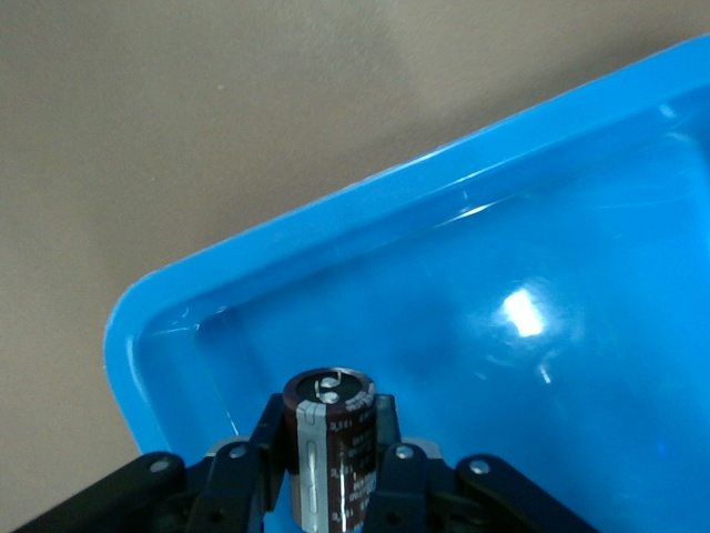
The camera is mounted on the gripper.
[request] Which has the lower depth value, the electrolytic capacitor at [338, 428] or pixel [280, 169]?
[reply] The electrolytic capacitor at [338, 428].
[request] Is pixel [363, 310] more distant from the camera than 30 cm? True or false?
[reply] False.
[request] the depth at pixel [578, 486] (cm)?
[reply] 17.7 cm.
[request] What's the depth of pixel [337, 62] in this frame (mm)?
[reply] 170 mm.
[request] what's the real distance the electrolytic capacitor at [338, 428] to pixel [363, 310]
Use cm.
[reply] 6.3 cm.
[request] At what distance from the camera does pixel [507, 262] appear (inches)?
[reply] 6.6 in.
